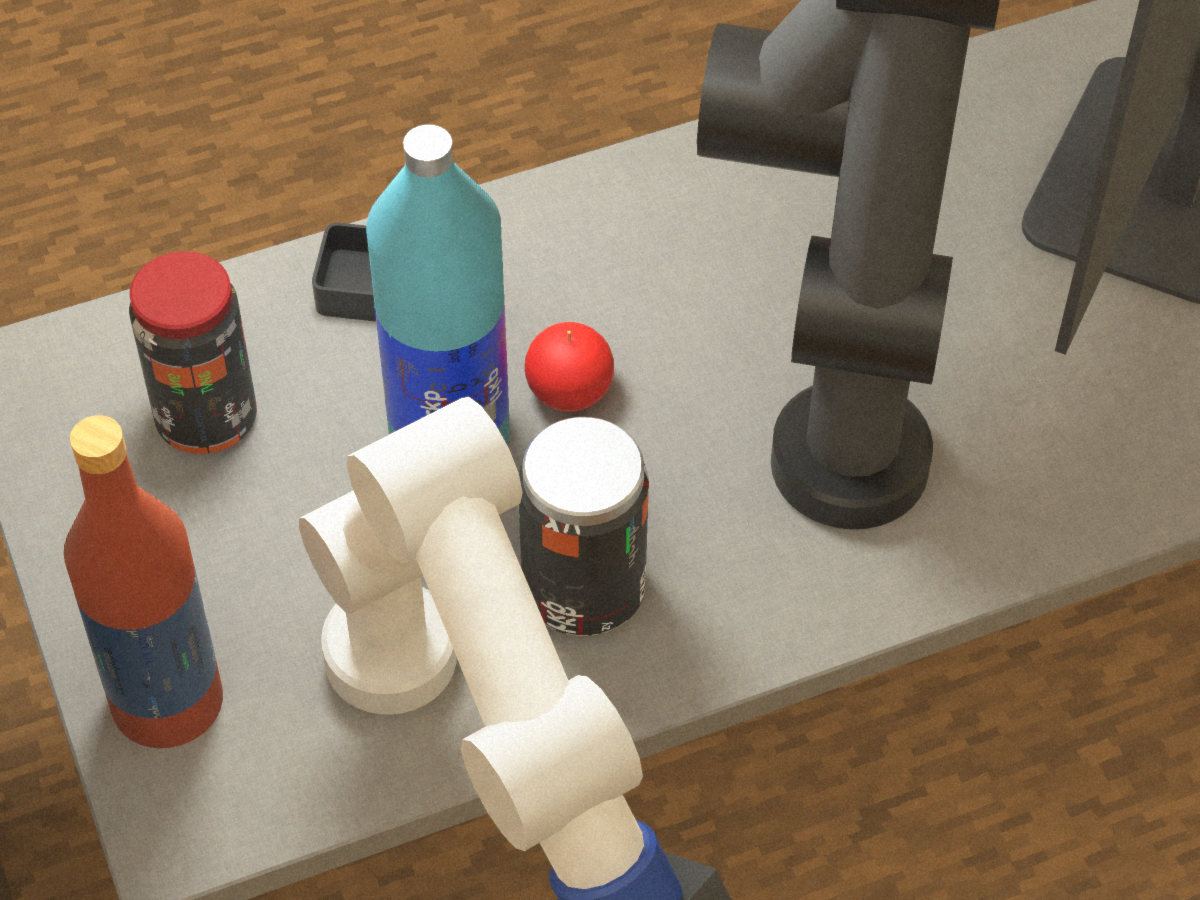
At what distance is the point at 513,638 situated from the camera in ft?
4.49

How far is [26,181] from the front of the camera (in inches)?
109.47

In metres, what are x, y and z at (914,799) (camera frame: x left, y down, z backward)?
(-0.292, 0.324, -2.336)

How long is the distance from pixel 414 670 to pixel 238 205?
1194 mm

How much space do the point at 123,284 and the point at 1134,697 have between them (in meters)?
1.14

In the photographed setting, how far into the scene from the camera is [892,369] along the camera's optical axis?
5.409ft

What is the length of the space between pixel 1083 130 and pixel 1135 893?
72.1 centimetres

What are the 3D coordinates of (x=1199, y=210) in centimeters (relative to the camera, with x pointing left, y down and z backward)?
(-46.4, -18.5, -194.8)

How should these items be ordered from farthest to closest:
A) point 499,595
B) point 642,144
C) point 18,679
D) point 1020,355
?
point 18,679 → point 642,144 → point 1020,355 → point 499,595

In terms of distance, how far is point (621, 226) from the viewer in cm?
195.0

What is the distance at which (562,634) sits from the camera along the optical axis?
1733mm

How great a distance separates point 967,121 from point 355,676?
705 millimetres

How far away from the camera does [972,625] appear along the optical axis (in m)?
1.75

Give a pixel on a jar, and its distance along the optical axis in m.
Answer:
[584,525], 1.622 m

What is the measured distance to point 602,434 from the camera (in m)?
1.65

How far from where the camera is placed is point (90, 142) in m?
2.81

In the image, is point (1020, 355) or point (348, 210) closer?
point (1020, 355)

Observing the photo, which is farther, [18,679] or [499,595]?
[18,679]
